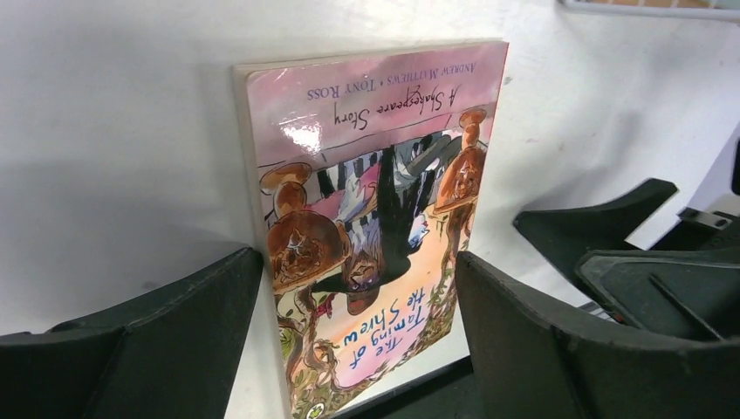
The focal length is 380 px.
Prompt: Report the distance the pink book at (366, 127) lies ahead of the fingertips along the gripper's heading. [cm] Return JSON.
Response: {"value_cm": 3.5}

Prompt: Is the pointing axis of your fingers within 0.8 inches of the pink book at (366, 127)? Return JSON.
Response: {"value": false}

